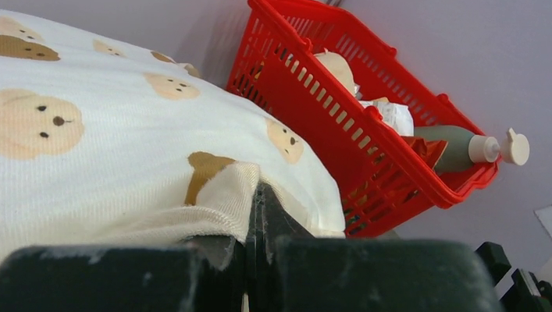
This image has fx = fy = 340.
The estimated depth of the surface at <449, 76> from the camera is 66 centimeters.
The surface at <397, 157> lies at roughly 44 centimeters from the camera.
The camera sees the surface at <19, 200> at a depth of 11 centimeters.
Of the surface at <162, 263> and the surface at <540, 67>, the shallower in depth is the surface at <162, 263>.
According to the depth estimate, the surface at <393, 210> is 47 centimeters from the camera.
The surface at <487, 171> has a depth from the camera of 52 centimeters.
